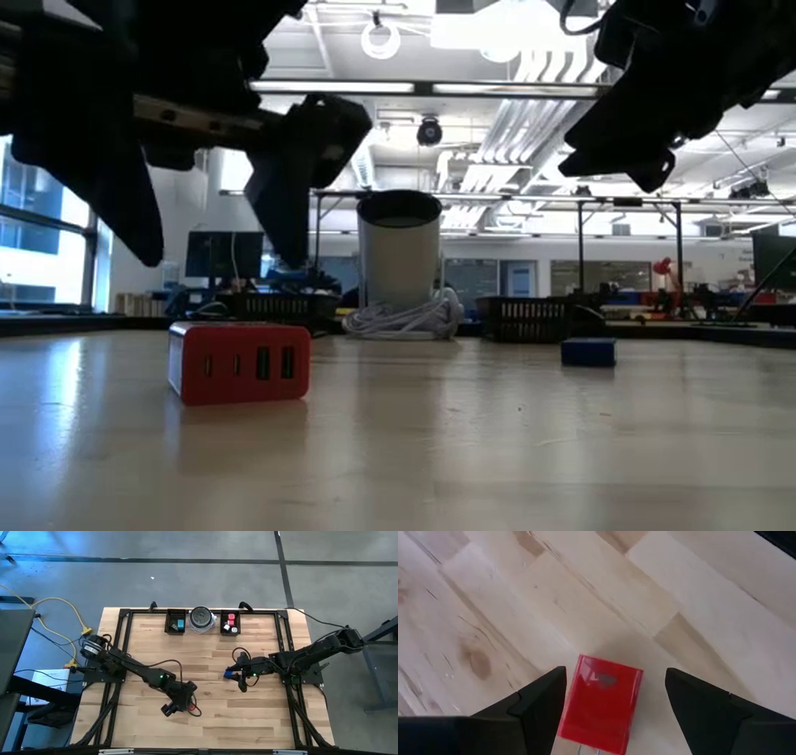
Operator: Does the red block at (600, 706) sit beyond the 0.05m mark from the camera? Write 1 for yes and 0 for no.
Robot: 1
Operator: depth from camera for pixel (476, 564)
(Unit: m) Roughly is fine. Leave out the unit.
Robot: 0.19
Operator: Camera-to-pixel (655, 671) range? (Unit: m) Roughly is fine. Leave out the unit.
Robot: 0.16
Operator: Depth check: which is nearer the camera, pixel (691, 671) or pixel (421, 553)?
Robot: pixel (691, 671)
